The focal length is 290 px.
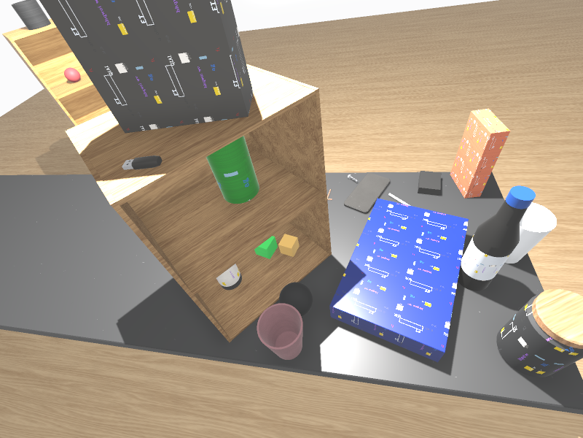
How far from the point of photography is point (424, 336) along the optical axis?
471 mm

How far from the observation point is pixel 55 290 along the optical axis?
71.2 cm

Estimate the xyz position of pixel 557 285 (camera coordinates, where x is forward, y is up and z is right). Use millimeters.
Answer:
(1238, -282, 1137)

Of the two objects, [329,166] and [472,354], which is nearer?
[472,354]

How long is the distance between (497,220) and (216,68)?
0.454 m

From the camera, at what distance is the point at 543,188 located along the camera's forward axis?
1.594 m

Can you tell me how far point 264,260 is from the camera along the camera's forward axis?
2.205ft

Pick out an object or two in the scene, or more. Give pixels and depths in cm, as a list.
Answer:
- cube [288, 245]: 64.9 cm
- box [429, 182]: 73.9 cm
- block [267, 247]: 64.7 cm
- bottle [494, 241]: 45.9 cm

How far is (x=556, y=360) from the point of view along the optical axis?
1.295ft

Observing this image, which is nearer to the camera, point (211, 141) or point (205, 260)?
point (211, 141)

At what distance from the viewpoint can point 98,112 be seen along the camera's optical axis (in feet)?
4.704

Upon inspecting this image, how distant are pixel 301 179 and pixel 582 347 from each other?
1.504 ft

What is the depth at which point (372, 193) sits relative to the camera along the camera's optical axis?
76.3 centimetres

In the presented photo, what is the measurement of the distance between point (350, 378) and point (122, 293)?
0.537 meters

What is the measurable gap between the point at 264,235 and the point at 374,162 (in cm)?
164.7

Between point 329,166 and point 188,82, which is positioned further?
point 329,166

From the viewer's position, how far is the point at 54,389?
125.5 cm

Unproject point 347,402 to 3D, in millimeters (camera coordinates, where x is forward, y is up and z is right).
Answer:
(1067, -676, 206)
